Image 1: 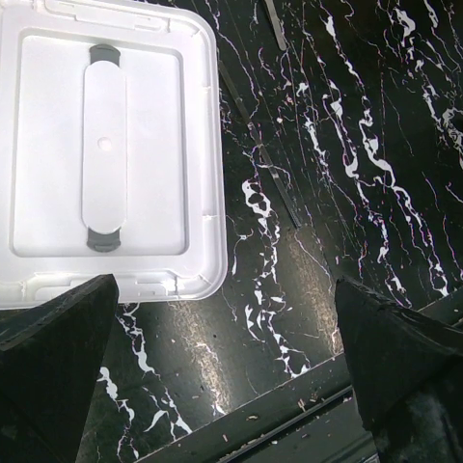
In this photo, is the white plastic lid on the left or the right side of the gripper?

Left.

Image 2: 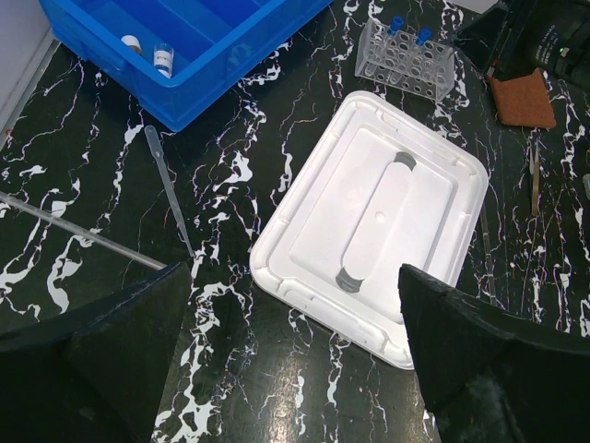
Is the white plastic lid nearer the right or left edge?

Right.

